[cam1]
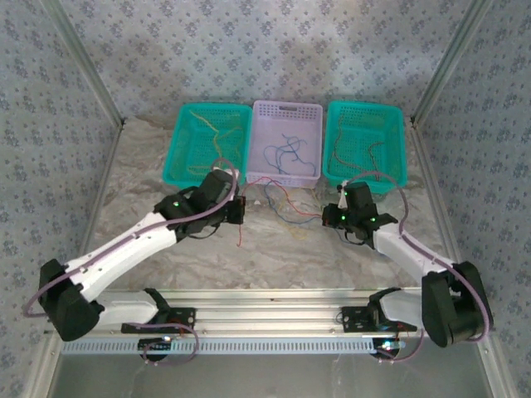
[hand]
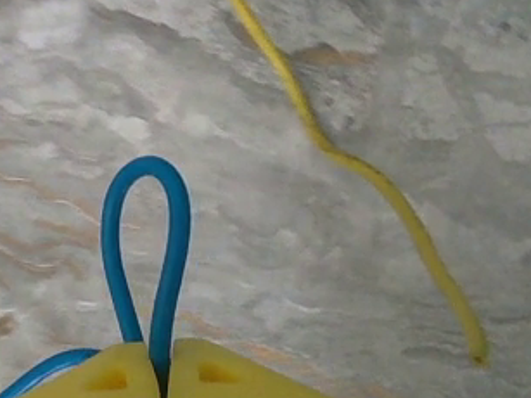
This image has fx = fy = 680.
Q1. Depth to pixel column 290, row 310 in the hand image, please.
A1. About 165 mm

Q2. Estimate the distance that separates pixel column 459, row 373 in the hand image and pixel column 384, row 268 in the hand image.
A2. About 25 mm

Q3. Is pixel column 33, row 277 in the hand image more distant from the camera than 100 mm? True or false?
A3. True

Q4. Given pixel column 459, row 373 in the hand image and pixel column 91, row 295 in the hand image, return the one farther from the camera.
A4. Pixel column 91, row 295 in the hand image

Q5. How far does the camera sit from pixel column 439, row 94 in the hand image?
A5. About 156 mm

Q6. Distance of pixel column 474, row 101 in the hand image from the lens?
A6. About 154 mm

